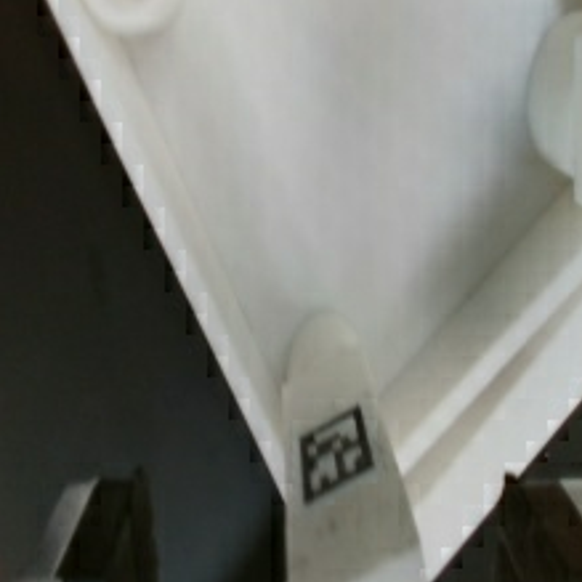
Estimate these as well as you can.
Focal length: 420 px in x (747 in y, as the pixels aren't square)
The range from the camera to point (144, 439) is one hundred eighty-six millimetres.
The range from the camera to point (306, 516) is one hundred six millimetres.
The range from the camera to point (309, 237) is one hundred sixty-seven millimetres.
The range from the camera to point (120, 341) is one hundred seventy-seven millimetres.
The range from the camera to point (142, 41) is one hundred fifty-two millimetres.
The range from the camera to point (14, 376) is one hundred eighty millimetres.
